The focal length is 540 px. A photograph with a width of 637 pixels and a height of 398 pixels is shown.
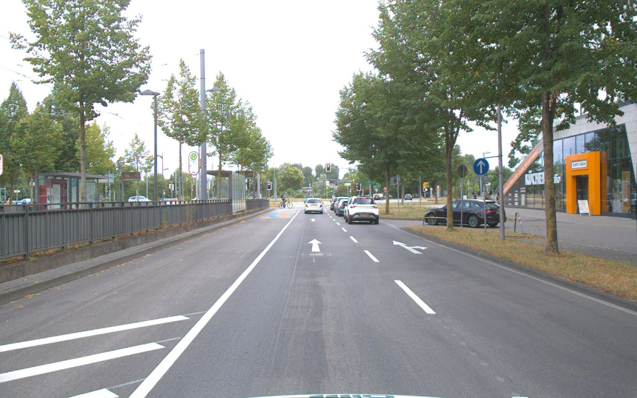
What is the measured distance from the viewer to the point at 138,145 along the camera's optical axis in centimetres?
5271

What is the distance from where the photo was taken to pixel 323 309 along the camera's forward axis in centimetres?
741

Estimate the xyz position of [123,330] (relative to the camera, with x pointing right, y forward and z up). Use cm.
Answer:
(-231, 616, -148)

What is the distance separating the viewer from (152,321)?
659 cm

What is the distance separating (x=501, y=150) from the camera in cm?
1889

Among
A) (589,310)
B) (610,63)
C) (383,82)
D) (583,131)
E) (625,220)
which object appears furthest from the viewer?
(583,131)

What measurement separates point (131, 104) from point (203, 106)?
13.6m

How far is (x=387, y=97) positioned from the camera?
903 inches

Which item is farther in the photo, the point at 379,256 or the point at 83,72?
the point at 379,256

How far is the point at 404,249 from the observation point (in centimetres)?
1649

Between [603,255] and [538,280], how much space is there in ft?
17.9

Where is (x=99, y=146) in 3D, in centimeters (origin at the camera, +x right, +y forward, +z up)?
(-1796, 4292, 375)

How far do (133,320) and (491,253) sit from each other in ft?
34.0

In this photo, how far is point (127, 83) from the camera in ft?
46.6

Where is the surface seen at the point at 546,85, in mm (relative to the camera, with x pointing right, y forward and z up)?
(5090, 12260, 2403)

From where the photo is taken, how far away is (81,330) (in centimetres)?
618

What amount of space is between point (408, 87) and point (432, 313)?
15846mm

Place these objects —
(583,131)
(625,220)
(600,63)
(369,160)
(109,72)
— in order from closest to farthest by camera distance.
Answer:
(600,63) → (109,72) → (625,220) → (583,131) → (369,160)

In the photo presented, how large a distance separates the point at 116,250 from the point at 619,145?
169 feet

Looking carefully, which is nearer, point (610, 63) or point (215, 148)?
point (610, 63)

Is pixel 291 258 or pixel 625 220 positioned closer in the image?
pixel 291 258

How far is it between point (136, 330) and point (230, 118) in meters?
28.8

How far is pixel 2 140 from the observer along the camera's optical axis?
151ft
